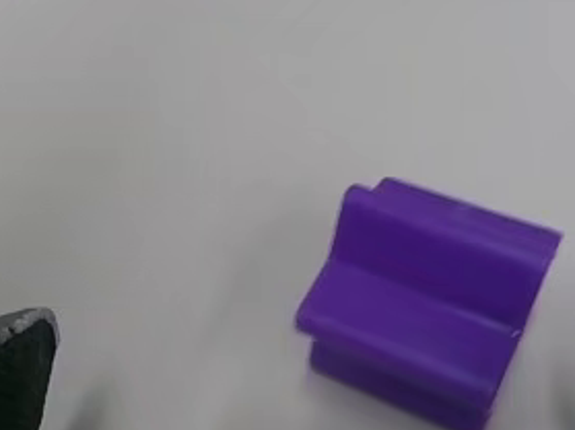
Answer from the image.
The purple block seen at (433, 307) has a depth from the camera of 11.6 centimetres.
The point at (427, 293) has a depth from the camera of 11.7 centimetres.
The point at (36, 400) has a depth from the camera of 9.1 centimetres.
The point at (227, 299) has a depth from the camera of 13.8 centimetres.
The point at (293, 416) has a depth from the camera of 12.3 centimetres.
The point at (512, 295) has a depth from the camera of 11.2 centimetres.
